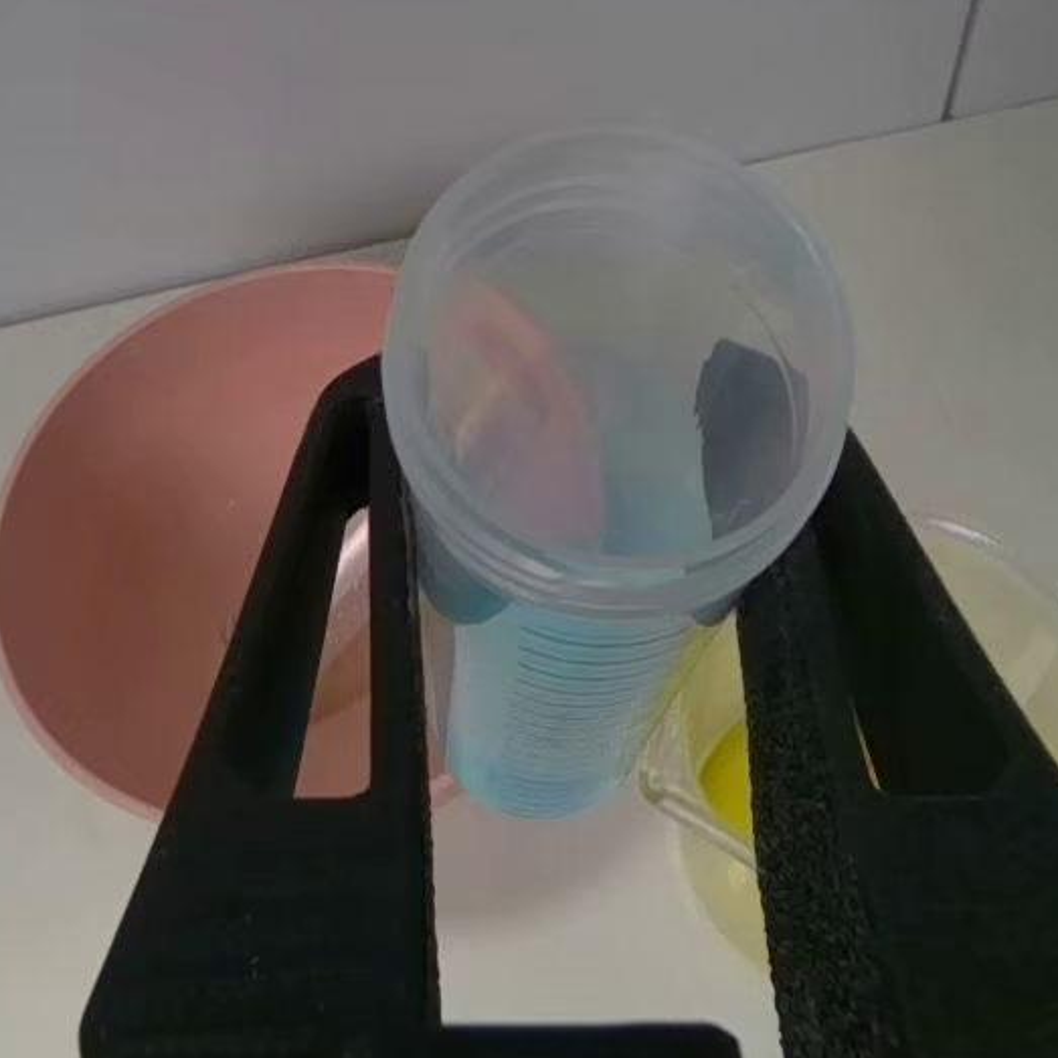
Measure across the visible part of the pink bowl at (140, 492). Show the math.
Real size ~ 12.9 cm
Edges: (40, 740), (258, 274)
Size in the image = sqrt((258 - 40)**2 + (740 - 274)**2) = 514 px
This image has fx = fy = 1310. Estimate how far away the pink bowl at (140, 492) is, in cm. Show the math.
Depth = focal length * real size / size in the image = 1310 * 12.9 / 514 = 32.9 cm
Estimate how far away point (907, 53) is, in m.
0.403
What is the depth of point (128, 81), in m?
0.364
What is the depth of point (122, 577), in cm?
35.0
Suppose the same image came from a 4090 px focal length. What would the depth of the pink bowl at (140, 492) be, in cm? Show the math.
Depth = focal length * real size / size in the image = 4090 * 12.9 / 514 = 102.6 cm
